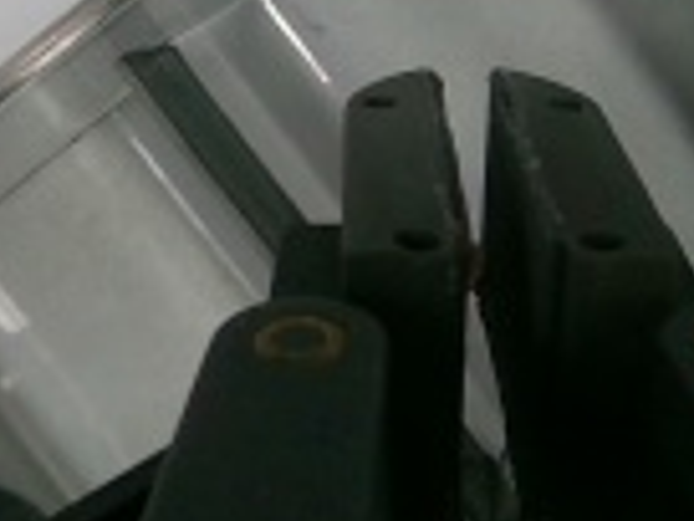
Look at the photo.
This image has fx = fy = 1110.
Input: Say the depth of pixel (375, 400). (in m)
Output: 0.066 meters.
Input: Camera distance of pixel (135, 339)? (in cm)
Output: 13.9 centimeters.
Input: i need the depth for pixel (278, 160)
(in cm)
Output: 13.1 centimeters.
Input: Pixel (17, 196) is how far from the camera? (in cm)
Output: 13.6 centimeters.
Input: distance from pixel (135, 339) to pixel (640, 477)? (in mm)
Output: 78 millimeters.
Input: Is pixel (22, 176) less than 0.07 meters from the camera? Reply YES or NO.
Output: NO.
